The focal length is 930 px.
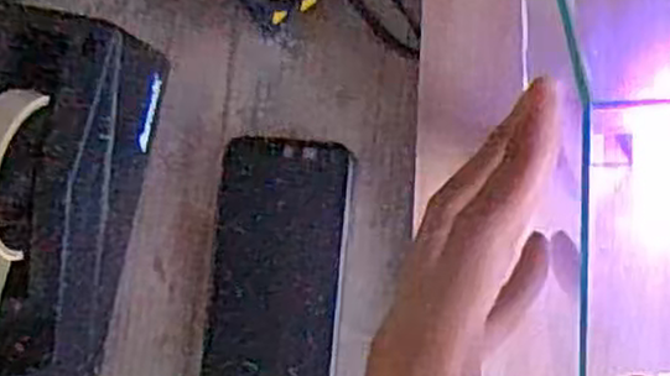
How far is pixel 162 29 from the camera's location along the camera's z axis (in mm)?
542

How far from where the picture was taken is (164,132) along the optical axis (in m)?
0.55

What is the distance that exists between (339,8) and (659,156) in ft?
0.64

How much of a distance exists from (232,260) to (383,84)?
13.5 cm

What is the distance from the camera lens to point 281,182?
21.28 inches

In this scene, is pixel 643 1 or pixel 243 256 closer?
pixel 643 1

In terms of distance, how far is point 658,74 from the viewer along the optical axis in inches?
19.70

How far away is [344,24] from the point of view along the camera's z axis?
1.717 feet

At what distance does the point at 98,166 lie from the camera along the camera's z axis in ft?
1.60

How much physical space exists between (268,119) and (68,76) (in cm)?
12.4

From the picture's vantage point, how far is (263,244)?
542mm

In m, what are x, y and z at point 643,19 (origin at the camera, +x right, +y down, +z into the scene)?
(0.167, -0.092, 0.494)

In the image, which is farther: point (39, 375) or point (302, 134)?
point (302, 134)

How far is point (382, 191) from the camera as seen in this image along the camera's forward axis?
525 millimetres

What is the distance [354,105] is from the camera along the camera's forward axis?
0.53 m

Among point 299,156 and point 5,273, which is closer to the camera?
point 5,273

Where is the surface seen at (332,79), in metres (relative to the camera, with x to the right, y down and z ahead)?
(-0.001, -0.062, 0.527)

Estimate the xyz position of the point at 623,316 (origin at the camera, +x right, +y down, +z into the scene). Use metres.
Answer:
(0.156, 0.069, 0.497)

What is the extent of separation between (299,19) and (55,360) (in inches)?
8.94

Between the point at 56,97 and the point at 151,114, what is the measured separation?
78mm

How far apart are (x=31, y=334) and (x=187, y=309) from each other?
0.10 meters
